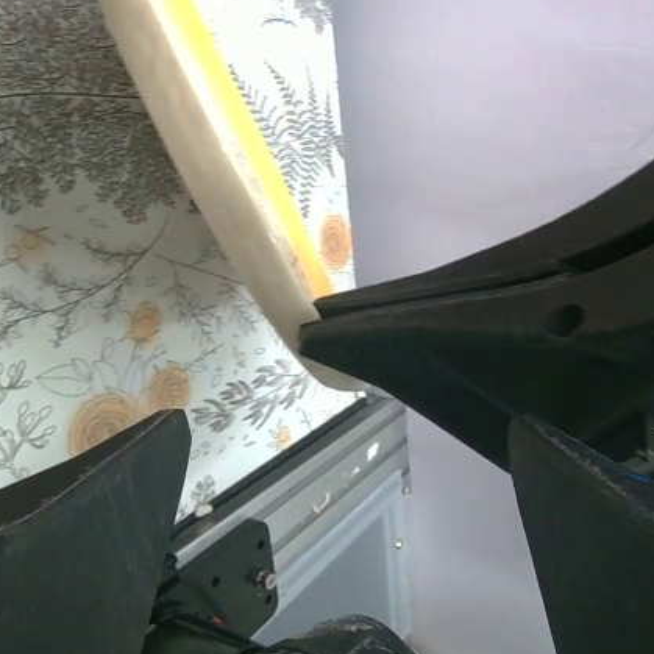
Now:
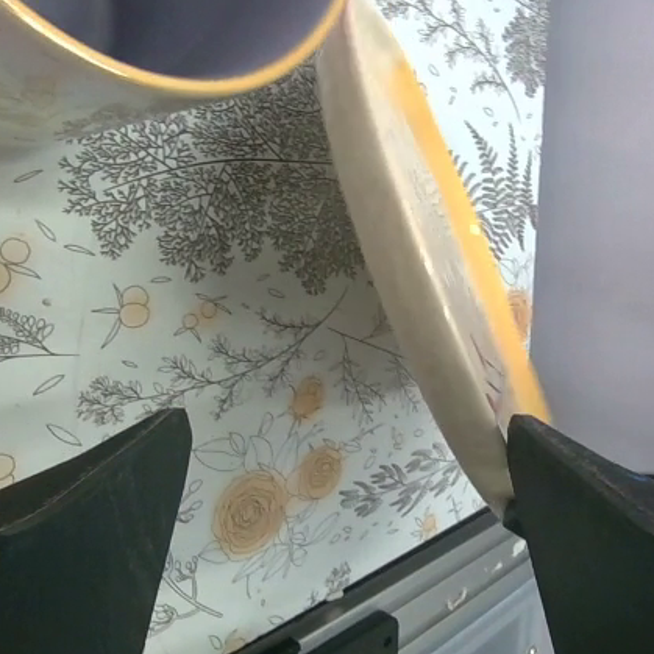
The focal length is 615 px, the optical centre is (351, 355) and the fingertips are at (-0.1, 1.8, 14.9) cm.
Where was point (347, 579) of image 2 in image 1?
[212, 492]
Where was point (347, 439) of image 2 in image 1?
[191, 359]
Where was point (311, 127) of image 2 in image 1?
[107, 61]
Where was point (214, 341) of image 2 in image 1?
[41, 271]
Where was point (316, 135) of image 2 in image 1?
[114, 69]
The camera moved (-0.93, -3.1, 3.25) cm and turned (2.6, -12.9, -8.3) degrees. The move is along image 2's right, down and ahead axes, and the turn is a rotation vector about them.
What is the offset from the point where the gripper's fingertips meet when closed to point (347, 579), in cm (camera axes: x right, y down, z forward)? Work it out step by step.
Same point in image 1: (212, 492)
Lens distortion: small
Corrected for the turn = (212, 492) rotated by (-2.6, 12.9, 8.3) degrees = (332, 506)
Shift in y = 506 - 579 = -73 px
Pixels from centre = 506 - 355 = 151 px
Depth = (focal length · move down - pixels from centre · move ahead) / shift = (615 · (-3.1) - 151 · 3.25) / (-73) = (-1906.5 - 490.75) / (-73) = -2397.25 / (-73) = 32.8 cm
Right of the camera = (x - centre x) · depth / focal length = (347 - 351) · 32.8 / 615 = -0.2 cm
Down from the camera = (y - centre y) · depth / focal length = (579 - 355) · 32.8 / 615 = 11.9 cm
From the fingertips = (right, down, depth) - fingertips = (-0.2, 11.9, 32.8) - (-0.1, 1.8, 14.9) = (-0.1, 10.1, 17.9) cm
Between the fingers? no
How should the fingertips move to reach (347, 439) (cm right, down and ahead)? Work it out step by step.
Same point in image 1: (191, 359)
Lens distortion: small
Corrected for the turn = (191, 359) rotated by (-2.6, 12.9, 8.3) degrees = (331, 374)
Shift in y = 374 - 439 = -65 px
Pixels from centre = 374 - 355 = 19 px
Depth = (focal length · move down - pixels from centre · move ahead) / shift = (615 · (-3.1) - 19 · 3.25) / (-65) = (-1906.5 - 61.75) / (-65) = -1968.25 / (-65) = 30.3 cm
Right of the camera = (x - centre x) · depth / focal length = (347 - 351) · 30.3 / 615 = -0.2 cm
Down from the camera = (y - centre y) · depth / focal length = (439 - 355) · 30.3 / 615 = 4.1 cm
From the fingertips = (right, down, depth) - fingertips = (-0.2, 4.1, 30.3) - (-0.1, 1.8, 14.9) = (-0.1, 2.3, 15.4) cm
Between the fingers? no
